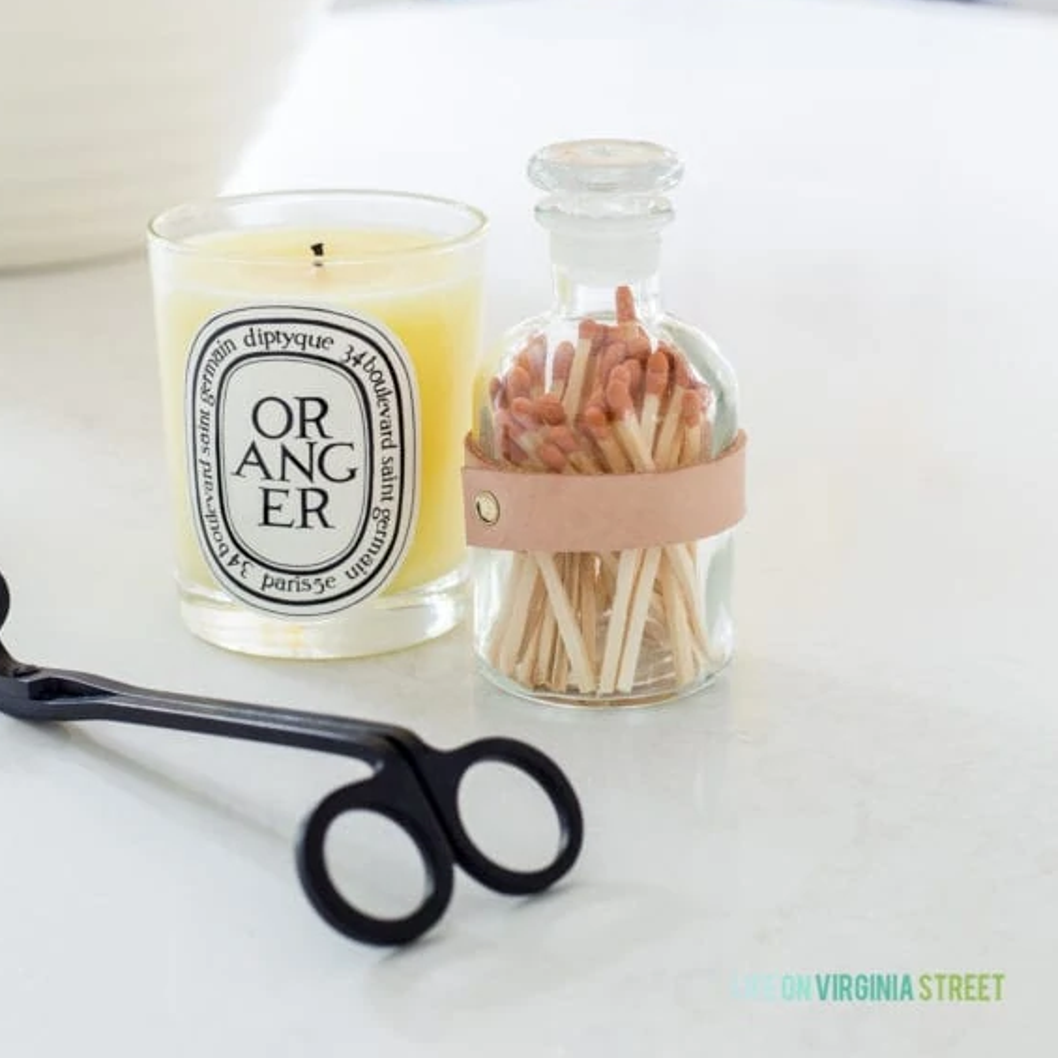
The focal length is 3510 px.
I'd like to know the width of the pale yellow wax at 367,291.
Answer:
7.0 centimeters, roughly.
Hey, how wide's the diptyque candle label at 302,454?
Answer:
It's about 4.5 centimeters across.
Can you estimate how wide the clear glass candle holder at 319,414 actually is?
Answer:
6.1 centimeters, roughly.
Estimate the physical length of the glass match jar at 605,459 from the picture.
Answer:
Approximately 11.1 centimeters.
